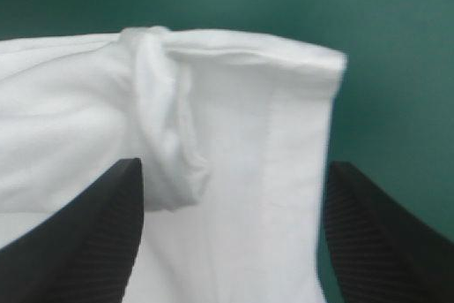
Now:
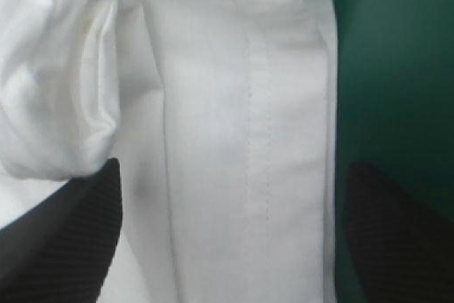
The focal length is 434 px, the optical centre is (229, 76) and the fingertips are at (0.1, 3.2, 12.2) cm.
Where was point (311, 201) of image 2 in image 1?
[307, 206]
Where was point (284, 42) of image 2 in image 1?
[305, 96]
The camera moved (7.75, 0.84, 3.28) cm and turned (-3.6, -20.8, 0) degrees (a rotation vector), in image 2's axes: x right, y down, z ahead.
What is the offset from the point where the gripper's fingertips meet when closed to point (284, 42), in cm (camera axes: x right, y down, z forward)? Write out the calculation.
Same point in image 1: (305, 96)
Lens distortion: small
Corrected for the turn = (305, 96) rotated by (3.6, 20.8, 0) degrees = (487, 69)
Shift in x = 487 - 284 = 203 px
Pixels from centre = 487 - 229 = 258 px
Depth = (focal length × move right - pixels from centre × move ahead) / shift = (434 × 7.75 - 258 × 3.28) / 203 = (3363.5 - 846.24) / 203 = 2517.26 / 203 = 12.4 cm
Right of the camera = (x - centre x) × depth / focal length = (284 - 229) × 12.4 / 434 = 1.6 cm
Down from the camera = (y - centre y) × depth / focal length = (42 - 76) × 12.4 / 434 = -1.0 cm
Offset = (right, down, depth) - fingertips = (1.6, -1.0, 12.4) - (0.1, 3.2, 12.2) = (1.5, -4.2, 0.2) cm
Between the fingers? no
